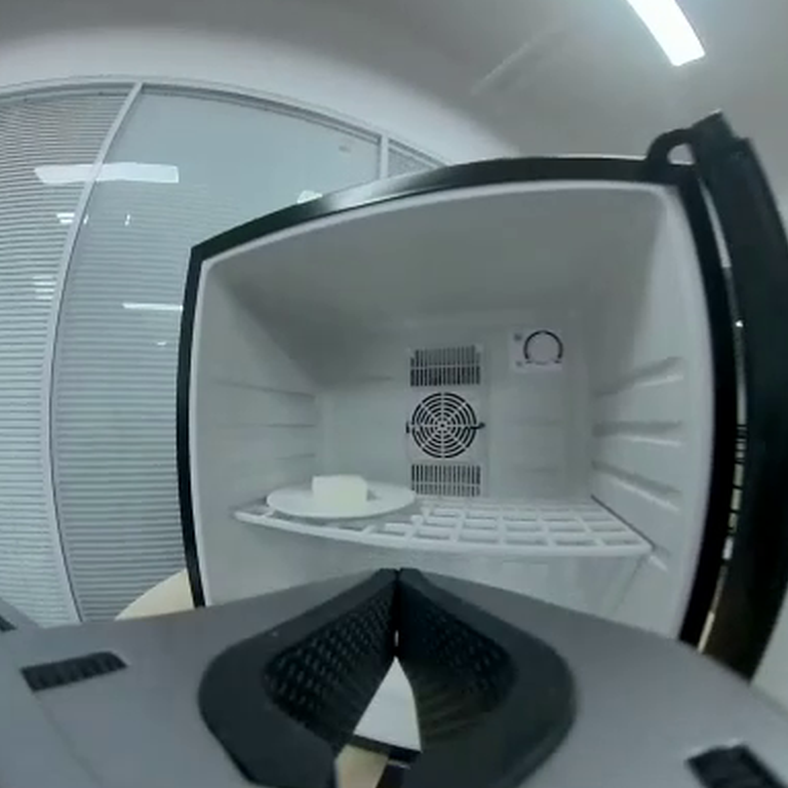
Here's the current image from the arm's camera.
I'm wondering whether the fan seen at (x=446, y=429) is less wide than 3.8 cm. nope
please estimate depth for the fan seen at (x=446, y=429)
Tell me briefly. The distance between the lens and the fan seen at (x=446, y=429) is 37.6 cm.
